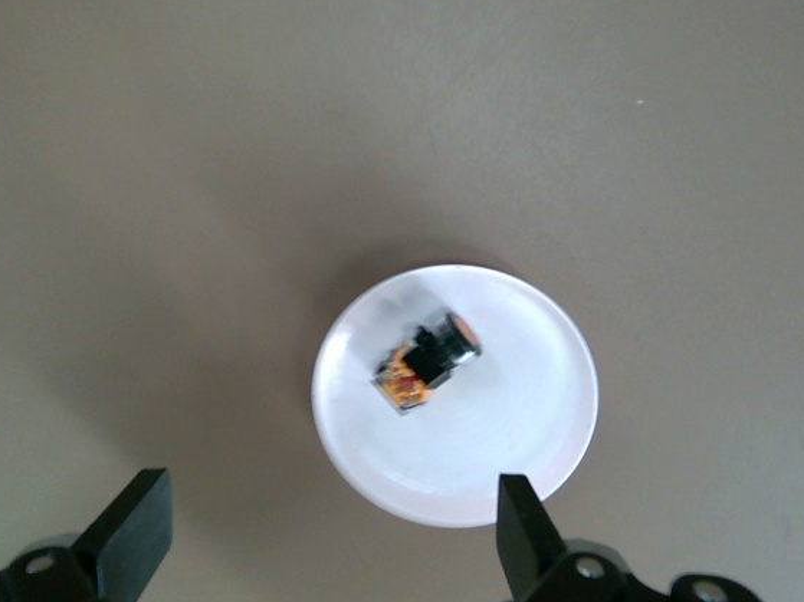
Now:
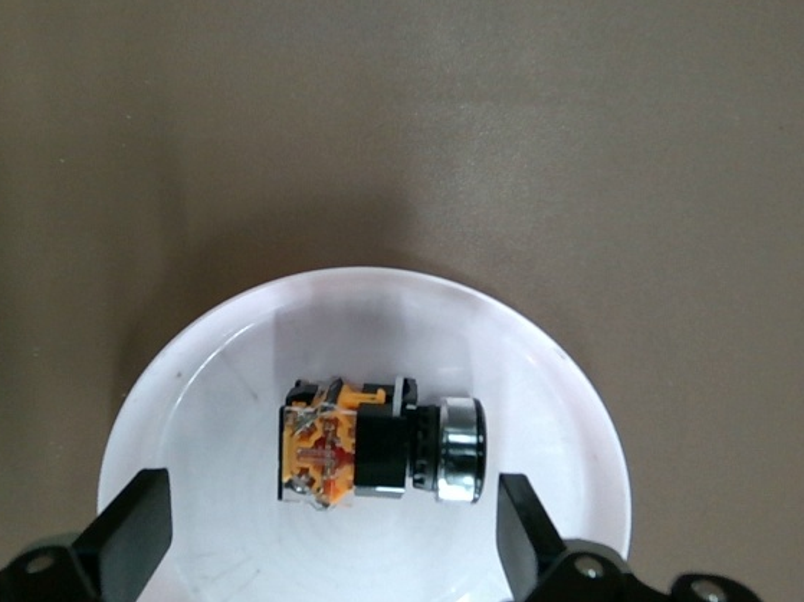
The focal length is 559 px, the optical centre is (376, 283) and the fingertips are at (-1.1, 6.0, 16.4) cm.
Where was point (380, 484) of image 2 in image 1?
[435, 378]
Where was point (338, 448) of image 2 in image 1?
[408, 377]
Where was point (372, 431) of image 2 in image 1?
[414, 360]
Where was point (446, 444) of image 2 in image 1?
[445, 344]
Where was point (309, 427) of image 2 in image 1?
[391, 378]
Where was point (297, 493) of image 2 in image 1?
[408, 408]
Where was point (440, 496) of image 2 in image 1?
[461, 364]
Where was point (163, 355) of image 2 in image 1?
[318, 397]
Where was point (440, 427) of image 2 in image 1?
[439, 337]
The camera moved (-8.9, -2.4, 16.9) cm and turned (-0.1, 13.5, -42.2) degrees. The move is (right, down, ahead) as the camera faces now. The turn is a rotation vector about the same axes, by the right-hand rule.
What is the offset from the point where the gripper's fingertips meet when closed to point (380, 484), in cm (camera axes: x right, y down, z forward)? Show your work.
Same point in image 1: (435, 378)
Lens distortion: small
With the camera's turn undone = (435, 378) rotated by (0.1, -13.5, 42.2) degrees = (234, 347)
Parallax in x = 234 - 380 = -146 px
Pixels from centre = 234 - 376 = -142 px
Depth = (focal length * move right - pixels from centre * move ahead) / parallax = (559 * (-8.9) - (-142) * 16.9) / (-146) = (-4975.1 - (-2399.8)) / (-146) = -2575.3 / (-146) = 17.6 cm
Right of the camera = (x - centre x) * depth / focal length = (380 - 376) * 17.6 / 559 = 0.1 cm
Down from the camera = (y - centre y) * depth / focal length = (484 - 283) * 17.6 / 559 = 6.3 cm
From the fingertips = (right, down, depth) - fingertips = (0.1, 6.3, 17.6) - (-1.1, 6.0, 16.4) = (1.2, 0.3, 1.2) cm
Would closing now pinch that exact spot? maybe
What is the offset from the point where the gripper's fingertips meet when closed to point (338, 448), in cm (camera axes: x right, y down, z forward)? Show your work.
Same point in image 1: (408, 377)
Lens distortion: small
With the camera's turn undone = (408, 377) rotated by (0.1, -13.5, 42.2) degrees = (213, 328)
Parallax in x = 213 - 338 = -125 px
Pixels from centre = 213 - 376 = -163 px
Depth = (focal length * move right - pixels from centre * move ahead) / parallax = (559 * (-8.9) - (-163) * 16.9) / (-125) = (-4975.1 - (-2754.7)) / (-125) = -2220.4 / (-125) = 17.8 cm
Right of the camera = (x - centre x) * depth / focal length = (338 - 376) * 17.8 / 559 = -1.2 cm
Down from the camera = (y - centre y) * depth / focal length = (448 - 283) * 17.8 / 559 = 5.3 cm
From the fingertips = (right, down, depth) - fingertips = (-1.2, 5.3, 17.8) - (-1.1, 6.0, 16.4) = (-0.1, -0.7, 1.4) cm
Would closing now pinch that exact spot? maybe
